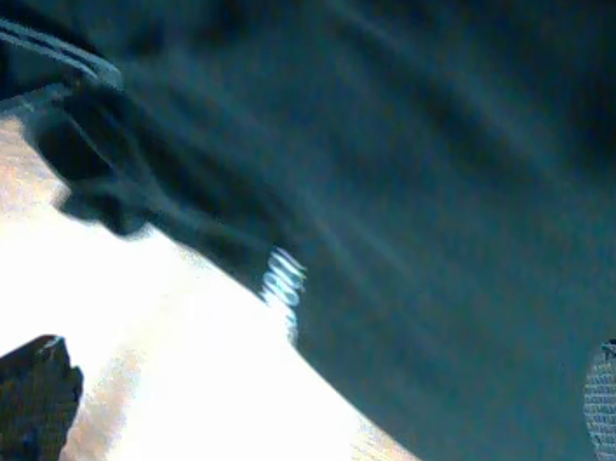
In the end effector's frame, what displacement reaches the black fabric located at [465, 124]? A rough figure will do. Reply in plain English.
4 cm right, 0 cm up and 10 cm forward from the fingertips.

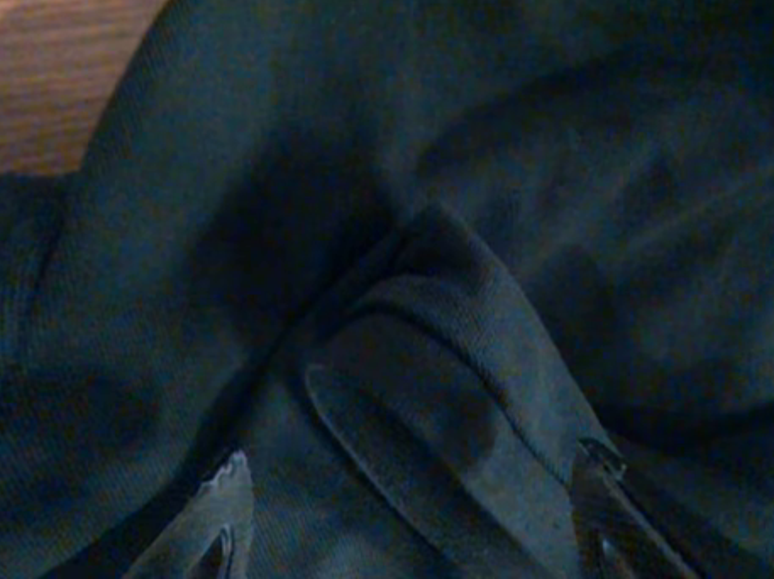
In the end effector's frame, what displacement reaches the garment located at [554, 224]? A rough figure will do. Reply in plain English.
4 cm right, 2 cm up and 7 cm forward from the fingertips.

